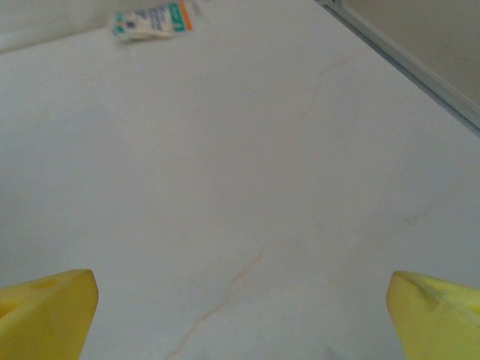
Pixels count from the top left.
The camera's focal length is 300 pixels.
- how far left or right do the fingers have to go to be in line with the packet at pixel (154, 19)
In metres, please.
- Left 0.112m.
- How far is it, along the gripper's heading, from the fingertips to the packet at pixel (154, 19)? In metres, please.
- 0.353m.
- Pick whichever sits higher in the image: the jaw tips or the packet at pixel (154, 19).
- The packet at pixel (154, 19).
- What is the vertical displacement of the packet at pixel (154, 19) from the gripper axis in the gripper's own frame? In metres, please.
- Up 0.087m.
